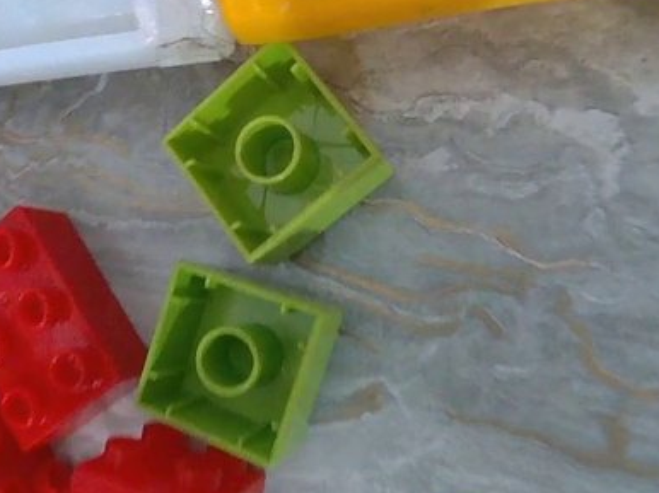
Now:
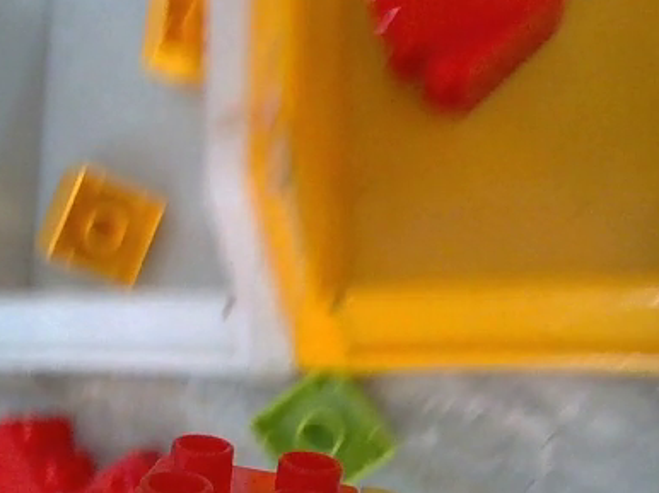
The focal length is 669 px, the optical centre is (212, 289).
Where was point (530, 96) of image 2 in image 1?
out of view
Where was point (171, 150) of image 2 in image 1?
out of view
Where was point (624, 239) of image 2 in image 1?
out of view
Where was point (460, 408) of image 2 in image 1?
[481, 115]
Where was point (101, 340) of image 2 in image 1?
out of view
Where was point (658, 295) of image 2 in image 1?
out of view
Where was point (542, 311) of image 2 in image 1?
out of view
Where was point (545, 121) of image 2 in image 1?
out of view
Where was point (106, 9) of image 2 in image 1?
out of view
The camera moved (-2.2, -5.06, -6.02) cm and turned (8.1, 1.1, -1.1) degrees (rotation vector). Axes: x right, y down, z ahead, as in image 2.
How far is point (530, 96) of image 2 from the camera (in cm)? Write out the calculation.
In image 1: out of view, so can't triangulate
Depth ≈ 20.1 cm
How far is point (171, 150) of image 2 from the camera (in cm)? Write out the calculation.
In image 1: out of view, so can't triangulate
Depth ≈ 24.2 cm
